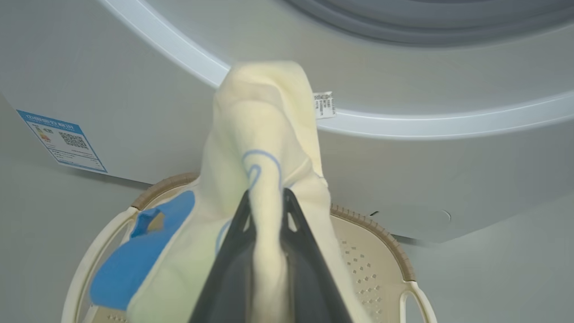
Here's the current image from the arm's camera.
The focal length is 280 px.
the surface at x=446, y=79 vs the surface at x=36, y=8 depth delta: 64 millimeters.
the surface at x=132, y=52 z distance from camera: 188 millimeters.
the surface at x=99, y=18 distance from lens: 163 millimeters.
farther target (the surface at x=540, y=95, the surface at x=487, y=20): The surface at x=540, y=95.
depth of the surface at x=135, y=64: 196 millimeters.
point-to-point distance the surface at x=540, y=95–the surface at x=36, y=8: 365 millimeters.
